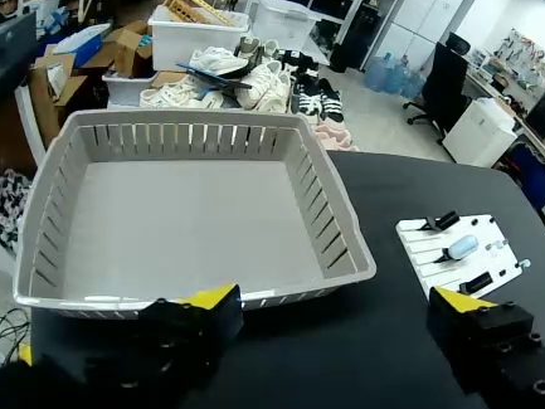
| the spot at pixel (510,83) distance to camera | 2.1 metres |
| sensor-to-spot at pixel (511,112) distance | 1.7 metres |
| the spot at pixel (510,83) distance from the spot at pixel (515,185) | 3.0 metres |
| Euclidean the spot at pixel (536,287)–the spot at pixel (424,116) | 2.6 metres |
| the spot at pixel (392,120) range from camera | 2.4 metres |
